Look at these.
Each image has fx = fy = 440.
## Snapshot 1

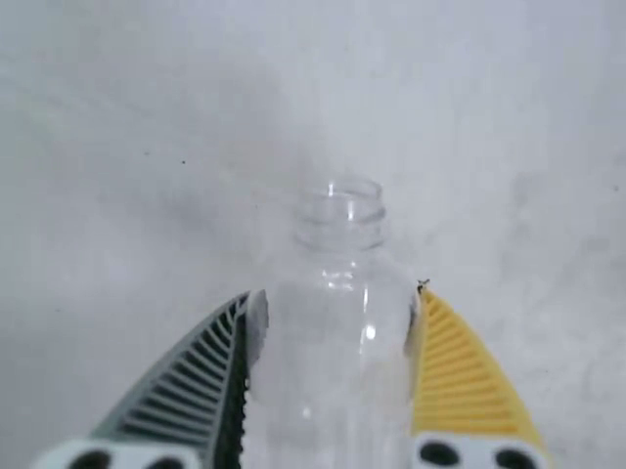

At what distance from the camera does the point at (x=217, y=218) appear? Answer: 149 mm or so.
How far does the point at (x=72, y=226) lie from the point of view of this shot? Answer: Around 149 mm.
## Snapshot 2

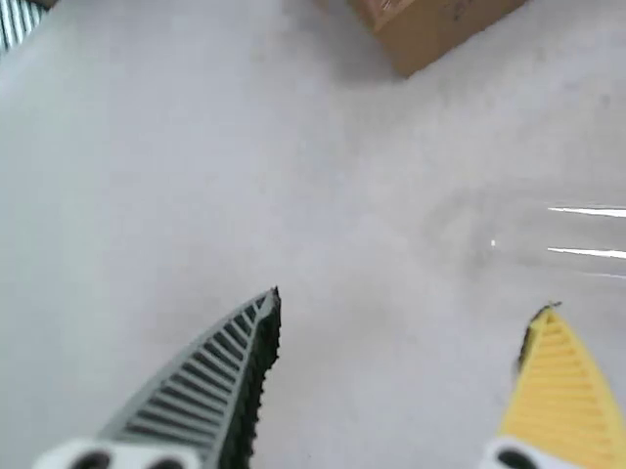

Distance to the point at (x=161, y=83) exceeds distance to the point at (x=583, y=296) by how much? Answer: Around 160 mm deeper.
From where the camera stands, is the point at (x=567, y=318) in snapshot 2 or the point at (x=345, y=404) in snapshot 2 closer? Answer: That's the point at (x=567, y=318) in snapshot 2.
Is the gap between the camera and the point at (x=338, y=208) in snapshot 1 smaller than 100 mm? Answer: no
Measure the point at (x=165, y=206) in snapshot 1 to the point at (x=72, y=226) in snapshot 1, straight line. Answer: Best guess: 32 mm.
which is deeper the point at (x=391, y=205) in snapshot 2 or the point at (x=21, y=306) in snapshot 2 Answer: The farther one is the point at (x=21, y=306) in snapshot 2.
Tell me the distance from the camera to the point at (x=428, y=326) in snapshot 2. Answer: I'd say 225 mm.
